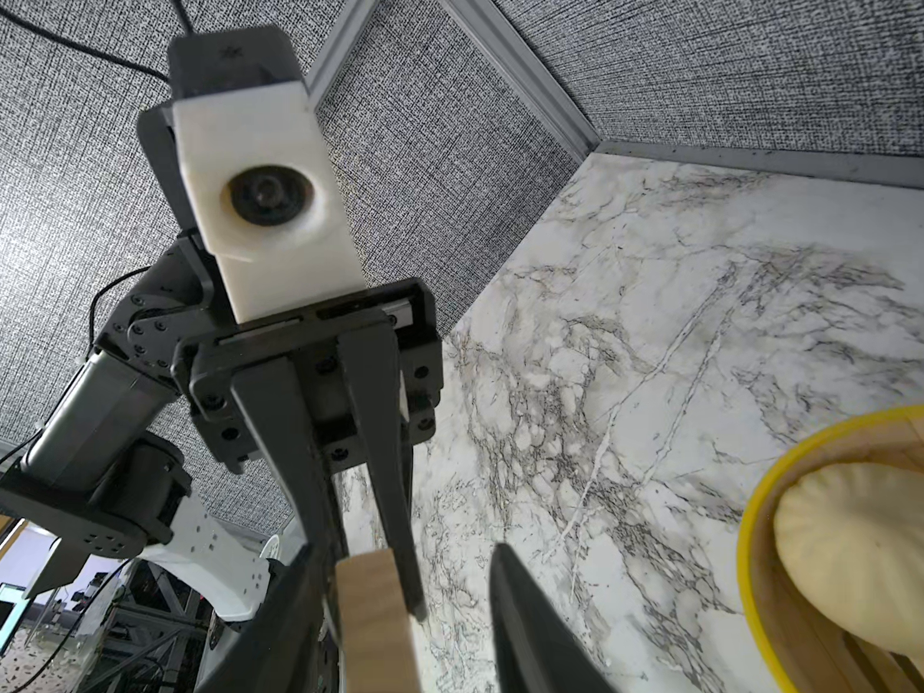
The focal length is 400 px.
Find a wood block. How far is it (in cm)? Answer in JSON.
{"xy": [376, 631], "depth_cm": 8.4}
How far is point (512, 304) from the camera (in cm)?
59.9
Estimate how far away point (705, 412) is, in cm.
31.6
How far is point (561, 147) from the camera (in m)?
0.687
